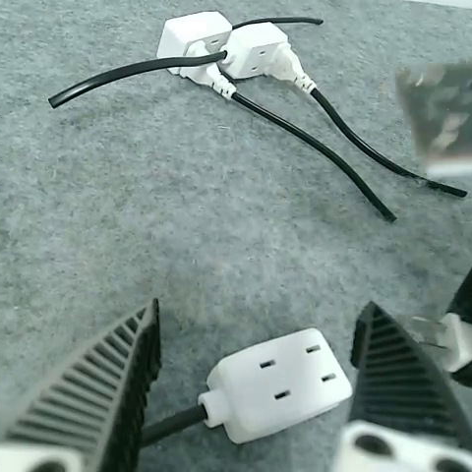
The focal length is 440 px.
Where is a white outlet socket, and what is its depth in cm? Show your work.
Position in the image: (280, 386)
Edges: (199, 415), (337, 359)
Apparent span = √((337 − 199)² + (415 − 359)²) = 149 px
Real span ≈ 5.9 cm
Depth = focal length × real span / apparent span = 440 × 5.9 / 149 = 17.4 cm
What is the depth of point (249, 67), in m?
0.304
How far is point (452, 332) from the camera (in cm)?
19.8
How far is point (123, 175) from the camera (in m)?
0.233
